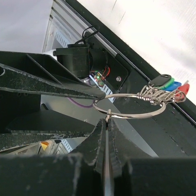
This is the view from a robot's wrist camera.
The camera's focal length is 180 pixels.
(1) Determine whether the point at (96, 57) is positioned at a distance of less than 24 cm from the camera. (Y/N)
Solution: N.
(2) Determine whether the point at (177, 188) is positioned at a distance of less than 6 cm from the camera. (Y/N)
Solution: Y.
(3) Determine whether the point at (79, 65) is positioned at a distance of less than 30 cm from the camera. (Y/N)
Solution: N.
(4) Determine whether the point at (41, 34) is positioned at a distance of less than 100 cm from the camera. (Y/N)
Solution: Y.
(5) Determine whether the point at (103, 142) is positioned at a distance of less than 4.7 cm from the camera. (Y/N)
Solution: N.
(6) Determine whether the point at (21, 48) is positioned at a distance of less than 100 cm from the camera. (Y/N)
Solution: Y.
